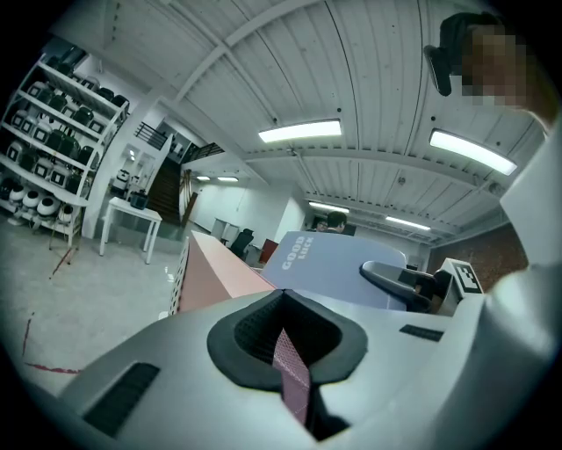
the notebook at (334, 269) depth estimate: 187 mm
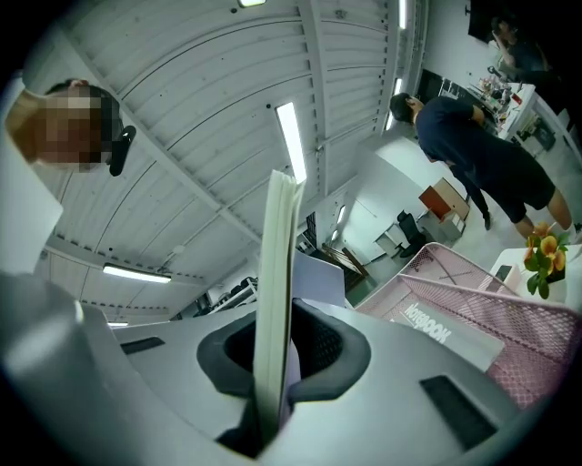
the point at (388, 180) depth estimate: 2695 mm
